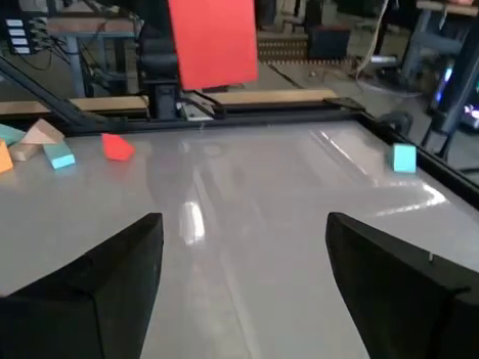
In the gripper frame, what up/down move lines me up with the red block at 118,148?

Down by 8.1 cm

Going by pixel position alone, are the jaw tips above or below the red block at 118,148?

Below

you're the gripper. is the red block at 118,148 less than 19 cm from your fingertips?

No

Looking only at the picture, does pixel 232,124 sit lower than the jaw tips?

No

